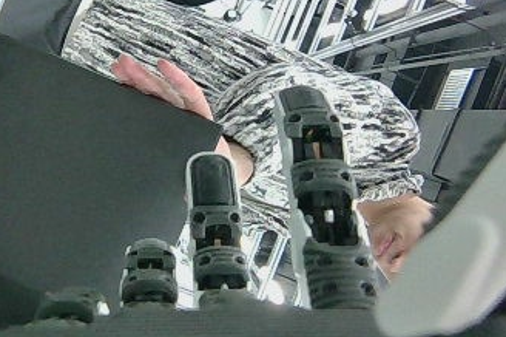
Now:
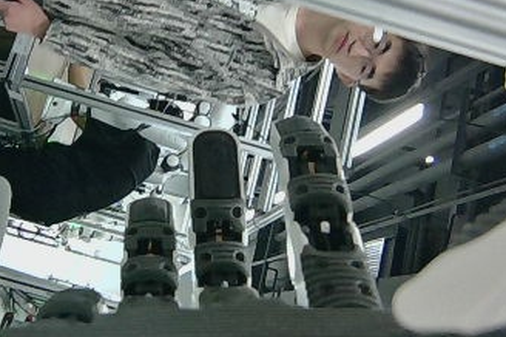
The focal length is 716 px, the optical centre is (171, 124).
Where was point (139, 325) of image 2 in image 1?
on the gripper
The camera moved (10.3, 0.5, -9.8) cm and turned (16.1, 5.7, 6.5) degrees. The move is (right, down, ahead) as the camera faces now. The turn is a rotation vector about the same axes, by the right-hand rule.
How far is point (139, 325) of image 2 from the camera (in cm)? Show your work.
Same point in image 1: it moves with the camera, so can't triangulate
Estimated depth: about 13.0 cm
